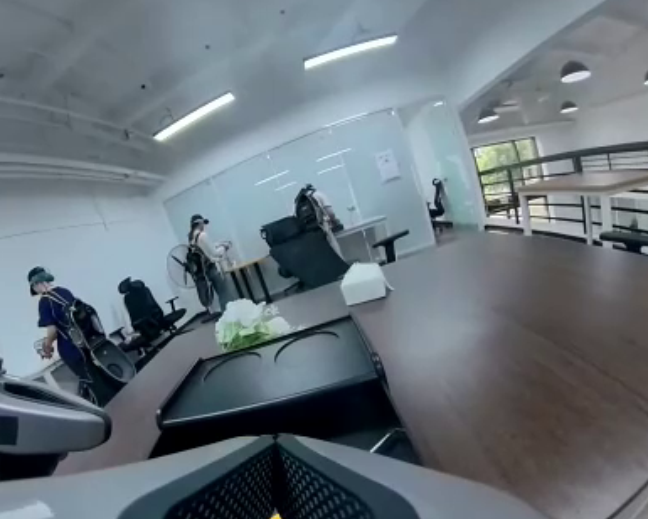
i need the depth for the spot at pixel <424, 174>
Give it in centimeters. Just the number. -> 462.7
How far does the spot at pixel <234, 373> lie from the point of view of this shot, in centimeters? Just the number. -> 27.8
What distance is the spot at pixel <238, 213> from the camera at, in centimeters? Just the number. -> 400.7
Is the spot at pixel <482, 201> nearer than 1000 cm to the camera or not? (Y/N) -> Y
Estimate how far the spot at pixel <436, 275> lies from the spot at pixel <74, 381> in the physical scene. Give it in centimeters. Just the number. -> 310.1
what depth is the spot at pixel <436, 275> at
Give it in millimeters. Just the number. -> 607
